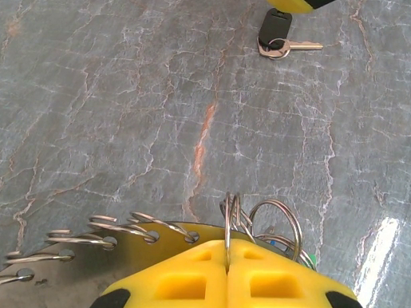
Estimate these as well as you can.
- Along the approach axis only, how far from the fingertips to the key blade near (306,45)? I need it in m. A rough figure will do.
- around 0.19 m
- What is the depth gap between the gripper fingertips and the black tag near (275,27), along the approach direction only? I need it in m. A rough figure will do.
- around 0.19 m
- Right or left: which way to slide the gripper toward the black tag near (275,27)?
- right
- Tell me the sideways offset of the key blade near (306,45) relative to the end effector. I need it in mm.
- right by 63 mm
